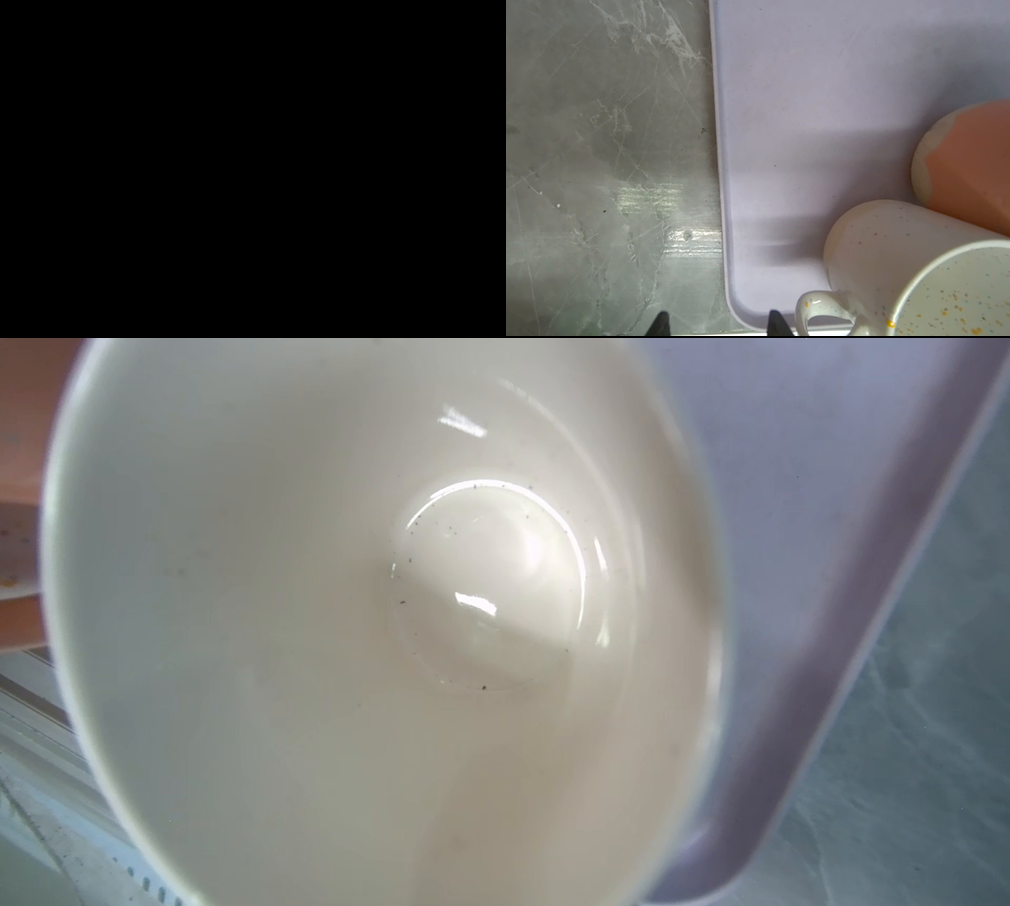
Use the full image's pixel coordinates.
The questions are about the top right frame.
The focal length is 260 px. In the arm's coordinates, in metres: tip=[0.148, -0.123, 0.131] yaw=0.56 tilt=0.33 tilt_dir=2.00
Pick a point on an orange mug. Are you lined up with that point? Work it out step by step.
Orange mug: pixel (1002, 174)
Going straight down, the gripper lands at: (714, 221)
Error right in the image ≈ 0.145 m
Error up in the image ≈ 0.045 m
Image right, in the arm's axes = (cos(yaw), sin(yaw)) = (cos(0.56), sin(0.56)) = (0.847, 0.531)
Image up, in the arm's axes = (-sin(yaw), cos(yaw)) = (-0.531, 0.847)
Move = error right * image right + error up * image up = 0.145 * (0.847, 0.531) + 0.045 * (-0.531, 0.847) = (0.099, 0.115) m
New position = tip + move = (0.148, -0.123) + (0.099, 0.115) = (0.247, -0.008) m
Distance to move = sqrt(0.099^2 + 0.115^2) = 0.152 m
Lined up (within 0.02 m)? 0.152 >= 0.02, so no
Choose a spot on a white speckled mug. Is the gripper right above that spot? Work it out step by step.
White speckled mug: pixel (941, 313)
Going straight down, the gripper lands at: (714, 221)
Error right in the image ≈ 0.154 m
Error up in the image ≈ -0.050 m
Image right, in the arm's axes = (cos(yaw), sin(yaw)) = (cos(0.56), sin(0.56)) = (0.847, 0.531)
Image up, in the arm's axes = (-sin(yaw), cos(yaw)) = (-0.531, 0.847)
Move = error right * image right + error up * image up = 0.154 * (0.847, 0.531) + (-0.050) * (-0.531, 0.847) = (0.157, 0.039) m
New position = tip + move = (0.148, -0.123) + (0.157, 0.039) = (0.305, -0.084) m
Distance to move = sqrt(0.157^2 + 0.039^2) = 0.162 m
Lined up (within 0.02 m)? 0.162 >= 0.02, so no
